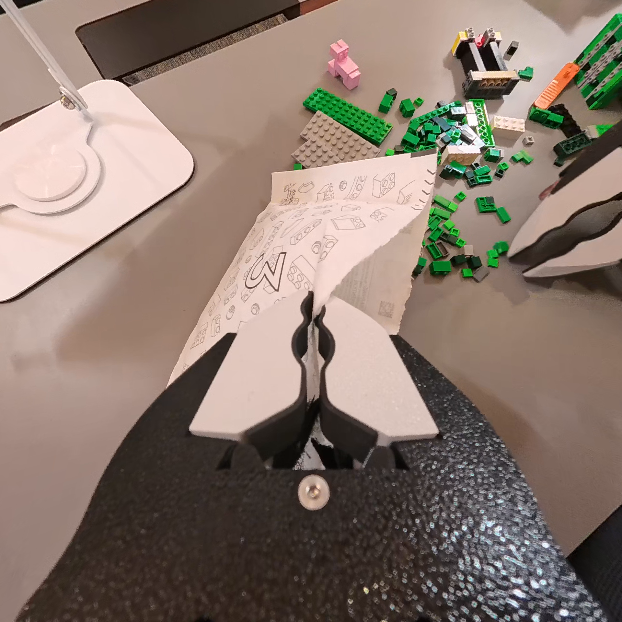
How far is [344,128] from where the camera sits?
268 millimetres

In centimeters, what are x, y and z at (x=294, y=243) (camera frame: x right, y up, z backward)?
(-1.1, 4.4, -16.9)

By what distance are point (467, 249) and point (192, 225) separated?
0.850 ft

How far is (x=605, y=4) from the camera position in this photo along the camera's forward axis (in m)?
0.342

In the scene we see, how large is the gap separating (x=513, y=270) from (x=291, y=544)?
0.292 m

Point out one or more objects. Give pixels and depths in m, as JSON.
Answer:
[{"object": "grey plate", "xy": [333, 141], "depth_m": 0.268}, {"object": "green built block", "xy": [602, 63], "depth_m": 0.280}, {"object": "white paper bag", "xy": [296, 242], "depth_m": 0.168}, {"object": "black-and-white partial build", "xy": [484, 63], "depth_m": 0.306}, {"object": "orange brick separator", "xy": [555, 86], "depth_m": 0.296}, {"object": "green plate", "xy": [346, 114], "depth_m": 0.281}]

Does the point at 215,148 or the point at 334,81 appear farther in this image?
the point at 334,81

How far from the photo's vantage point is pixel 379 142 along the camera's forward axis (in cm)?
27.1

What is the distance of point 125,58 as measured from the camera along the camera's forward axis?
297 millimetres

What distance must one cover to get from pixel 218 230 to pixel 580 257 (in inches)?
11.92

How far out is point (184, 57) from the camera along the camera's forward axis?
0.306 metres

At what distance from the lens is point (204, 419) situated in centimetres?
6.7

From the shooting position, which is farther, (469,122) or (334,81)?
(334,81)

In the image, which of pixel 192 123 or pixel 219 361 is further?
pixel 192 123

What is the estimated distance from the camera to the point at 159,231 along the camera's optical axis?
9.72 inches

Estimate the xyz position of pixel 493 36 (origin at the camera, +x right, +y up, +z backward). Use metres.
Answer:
(0.207, 0.311, -0.296)

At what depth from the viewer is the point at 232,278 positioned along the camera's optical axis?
209 millimetres

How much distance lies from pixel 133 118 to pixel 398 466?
1.246ft
